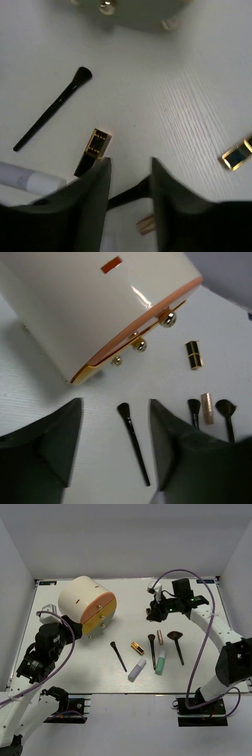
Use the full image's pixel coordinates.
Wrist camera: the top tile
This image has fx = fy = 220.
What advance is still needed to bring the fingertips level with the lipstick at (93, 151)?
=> About 4.0 inches.
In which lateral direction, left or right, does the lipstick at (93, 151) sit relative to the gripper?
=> Left, I think.
